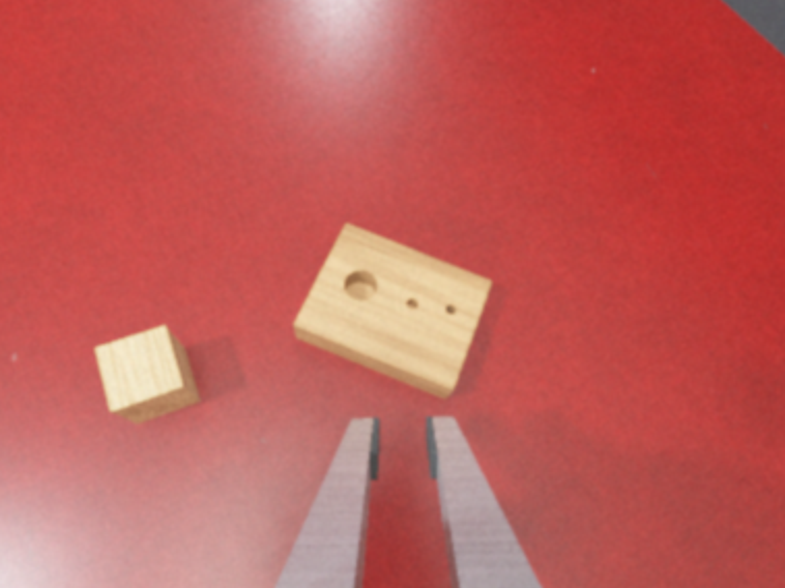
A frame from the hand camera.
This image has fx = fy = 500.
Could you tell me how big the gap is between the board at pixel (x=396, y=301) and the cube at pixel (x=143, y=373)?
4.7 centimetres.

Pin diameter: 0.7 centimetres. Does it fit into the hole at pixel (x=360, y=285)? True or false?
True.

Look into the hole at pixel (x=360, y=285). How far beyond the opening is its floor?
1.3 centimetres.

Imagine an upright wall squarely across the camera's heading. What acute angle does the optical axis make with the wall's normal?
65°.

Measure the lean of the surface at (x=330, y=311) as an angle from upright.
90°.

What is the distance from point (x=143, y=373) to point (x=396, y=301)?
10.4 centimetres.

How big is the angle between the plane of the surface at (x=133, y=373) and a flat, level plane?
0°.

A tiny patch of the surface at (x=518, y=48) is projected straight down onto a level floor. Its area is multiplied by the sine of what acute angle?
90°.

